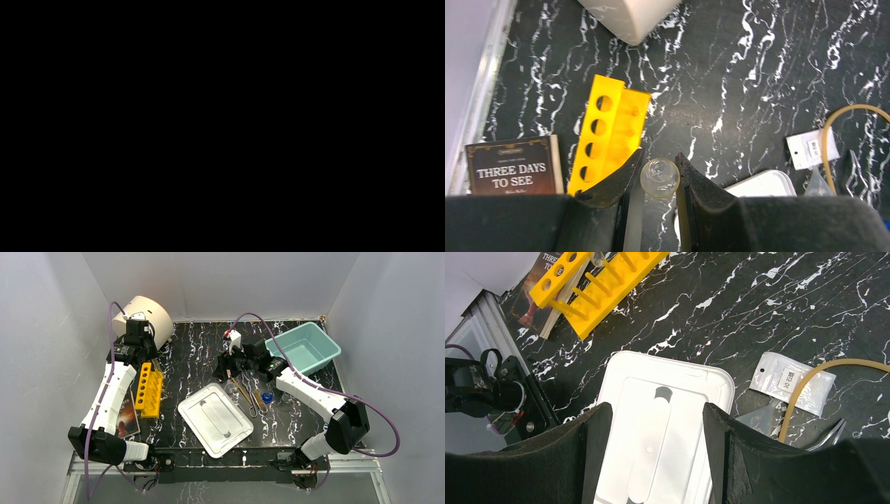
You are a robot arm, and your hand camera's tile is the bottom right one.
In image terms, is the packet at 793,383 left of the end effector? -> no
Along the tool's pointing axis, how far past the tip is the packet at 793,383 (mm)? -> roughly 105 mm
